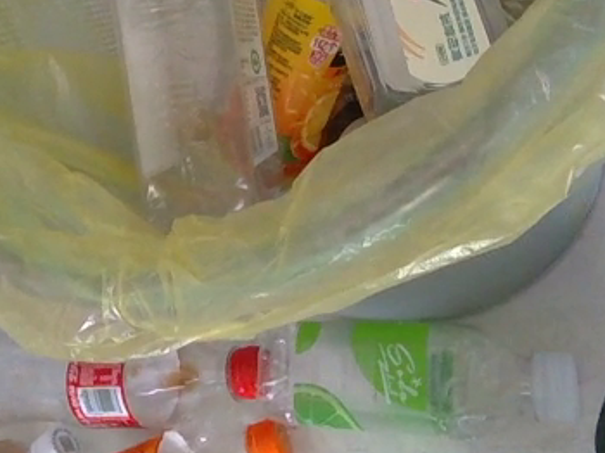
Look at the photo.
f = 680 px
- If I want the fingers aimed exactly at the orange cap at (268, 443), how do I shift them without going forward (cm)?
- Right by 0.8 cm, down by 24.4 cm.
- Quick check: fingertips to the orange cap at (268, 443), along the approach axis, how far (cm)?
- ~20.8 cm.
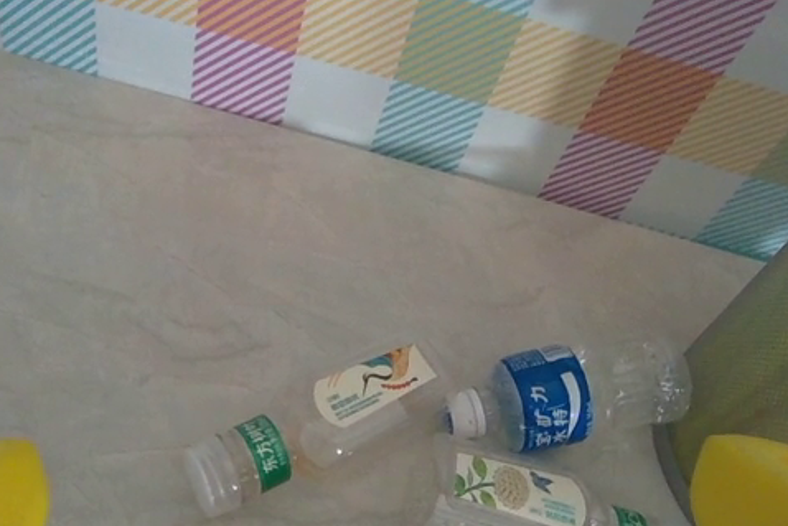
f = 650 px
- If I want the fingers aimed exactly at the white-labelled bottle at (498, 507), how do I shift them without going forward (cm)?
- Right by 7.3 cm, down by 21.8 cm.
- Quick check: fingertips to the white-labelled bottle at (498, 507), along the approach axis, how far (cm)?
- ~18.0 cm.
